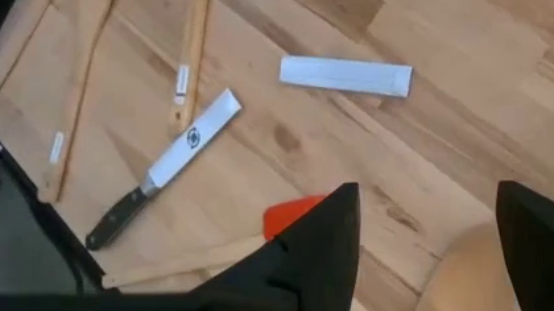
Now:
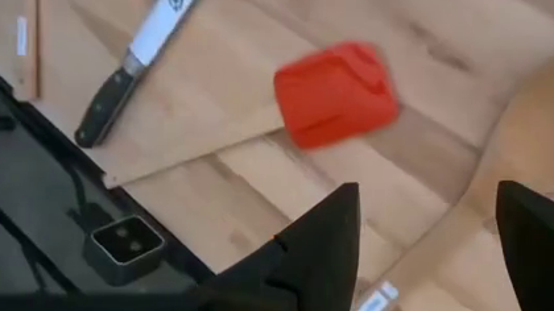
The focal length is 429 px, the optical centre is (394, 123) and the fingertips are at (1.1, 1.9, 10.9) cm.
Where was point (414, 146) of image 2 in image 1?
[370, 285]
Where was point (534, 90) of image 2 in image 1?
[461, 251]
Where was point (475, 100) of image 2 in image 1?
[418, 253]
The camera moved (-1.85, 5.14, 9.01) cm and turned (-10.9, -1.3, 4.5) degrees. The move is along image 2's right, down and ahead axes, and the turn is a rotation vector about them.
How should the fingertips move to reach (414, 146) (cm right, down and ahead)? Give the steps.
Match in image 1: (370, 285)
Lens distortion: small
Corrected for the turn = (370, 285) rotated by (10.9, 1.3, -4.5) degrees = (390, 198)
Parallax in y = 198 - 146 = 52 px
Pixels from centre = 198 - 123 = 75 px
Depth = (focal length · move down - pixels from centre · move ahead) / parallax = (429 · 5.14 - 75 · 9.01) / 52 = (2205.06 - 675.75) / 52 = 1529.31 / 52 = 29.4 cm
Right of the camera = (x - centre x) · depth / focal length = (414 - 394) · 29.4 / 429 = 1.4 cm
Down from the camera = (y - centre y) · depth / focal length = (146 - 123) · 29.4 / 429 = 1.6 cm
From the fingertips = (right, down, depth) - fingertips = (1.4, 1.6, 29.4) - (1.1, 1.9, 10.9) = (0.3, -0.3, 18.5) cm
Between the fingers? no
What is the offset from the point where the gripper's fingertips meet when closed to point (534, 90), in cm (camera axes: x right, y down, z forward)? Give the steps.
Match in image 1: (461, 251)
Lens distortion: small
Corrected for the turn = (461, 251) rotated by (10.9, 1.3, -4.5) degrees = (475, 161)
Parallax in y = 161 - 90 = 71 px
Pixels from centre = 161 - 123 = 38 px
Depth = (focal length · move down - pixels from centre · move ahead) / parallax = (429 · 5.14 - 38 · 9.01) / 71 = (2205.06 - 342.38) / 71 = 1862.68 / 71 = 26.2 cm
Right of the camera = (x - centre x) · depth / focal length = (534 - 394) · 26.2 / 429 = 8.6 cm
Down from the camera = (y - centre y) · depth / focal length = (90 - 123) · 26.2 / 429 = -2.0 cm
From the fingertips = (right, down, depth) - fingertips = (8.6, -2.0, 26.2) - (1.1, 1.9, 10.9) = (7.5, -3.9, 15.3) cm
Between the fingers? no
